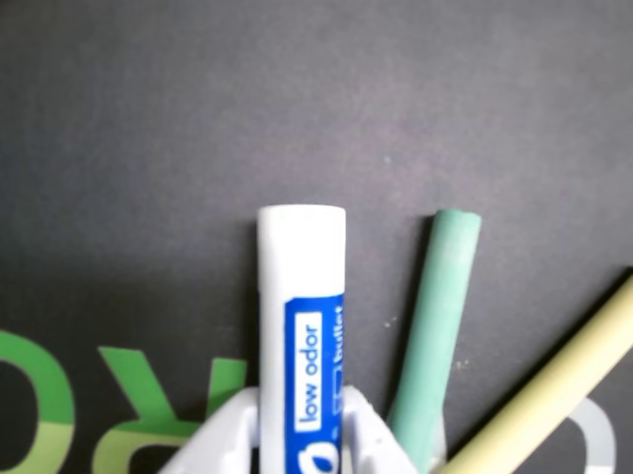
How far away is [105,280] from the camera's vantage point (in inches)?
3.13

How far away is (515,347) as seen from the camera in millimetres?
86

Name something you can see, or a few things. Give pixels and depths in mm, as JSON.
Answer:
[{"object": "pale green stick", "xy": [435, 327], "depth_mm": 76}]

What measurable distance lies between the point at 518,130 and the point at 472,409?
0.230ft

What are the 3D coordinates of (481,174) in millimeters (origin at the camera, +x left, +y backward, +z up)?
(-41, -85, 17)

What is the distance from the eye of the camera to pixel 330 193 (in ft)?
0.27

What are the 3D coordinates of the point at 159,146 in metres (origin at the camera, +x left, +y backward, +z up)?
(0.036, -0.080, 0.022)

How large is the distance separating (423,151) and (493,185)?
0.02m

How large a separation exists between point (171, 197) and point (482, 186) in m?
0.07

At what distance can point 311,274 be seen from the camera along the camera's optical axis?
6.4 centimetres

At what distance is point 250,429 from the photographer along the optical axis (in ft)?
0.23

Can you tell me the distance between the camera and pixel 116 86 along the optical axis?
7.9 centimetres

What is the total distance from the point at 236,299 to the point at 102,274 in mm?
31

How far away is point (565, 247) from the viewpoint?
8.6 centimetres

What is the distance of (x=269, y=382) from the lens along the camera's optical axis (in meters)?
0.07
